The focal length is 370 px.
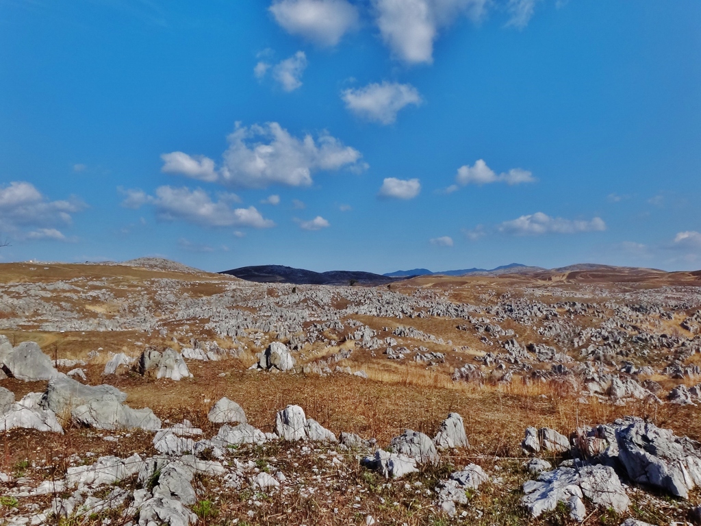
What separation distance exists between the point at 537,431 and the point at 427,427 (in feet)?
9.02

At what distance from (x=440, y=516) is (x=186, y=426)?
6.45 meters

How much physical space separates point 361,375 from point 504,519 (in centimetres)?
1236

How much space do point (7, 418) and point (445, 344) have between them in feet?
78.4

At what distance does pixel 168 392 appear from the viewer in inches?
534

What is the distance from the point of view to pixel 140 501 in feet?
18.0

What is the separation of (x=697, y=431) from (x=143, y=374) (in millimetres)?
18327

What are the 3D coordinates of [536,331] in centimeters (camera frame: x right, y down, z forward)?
(1559, 577, 3141)

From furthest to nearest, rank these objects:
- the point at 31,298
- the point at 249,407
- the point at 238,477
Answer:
the point at 31,298 > the point at 249,407 > the point at 238,477

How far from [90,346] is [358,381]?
1447 centimetres

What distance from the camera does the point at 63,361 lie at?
54.7 ft

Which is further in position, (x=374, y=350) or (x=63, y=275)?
(x=63, y=275)

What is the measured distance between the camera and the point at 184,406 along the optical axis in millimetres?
11812

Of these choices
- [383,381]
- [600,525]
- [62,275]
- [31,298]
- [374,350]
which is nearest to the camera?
[600,525]

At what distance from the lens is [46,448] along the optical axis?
7.41 metres

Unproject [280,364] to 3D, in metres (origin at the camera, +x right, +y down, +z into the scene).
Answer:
(-3.23, 4.68, 17.25)

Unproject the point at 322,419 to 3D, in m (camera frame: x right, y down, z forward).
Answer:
(-0.83, 4.57, 10.95)

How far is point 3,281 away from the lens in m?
49.2

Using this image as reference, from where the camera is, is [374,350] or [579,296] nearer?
[374,350]

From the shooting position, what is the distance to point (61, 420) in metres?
8.81

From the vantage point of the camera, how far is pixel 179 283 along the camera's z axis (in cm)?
5762

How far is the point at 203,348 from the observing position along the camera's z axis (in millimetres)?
21172

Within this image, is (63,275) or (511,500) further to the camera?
(63,275)
